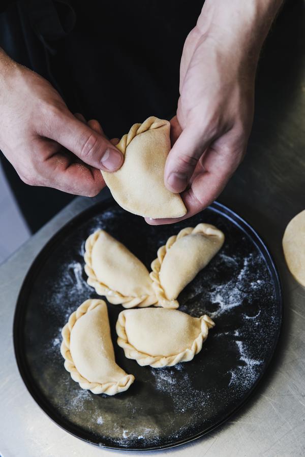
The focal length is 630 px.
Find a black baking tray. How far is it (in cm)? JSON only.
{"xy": [161, 388], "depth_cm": 60.8}
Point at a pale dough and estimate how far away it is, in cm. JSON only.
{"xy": [145, 172], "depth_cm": 61.3}
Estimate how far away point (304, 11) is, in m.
0.841
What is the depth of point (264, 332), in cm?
61.3
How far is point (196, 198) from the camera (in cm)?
62.8
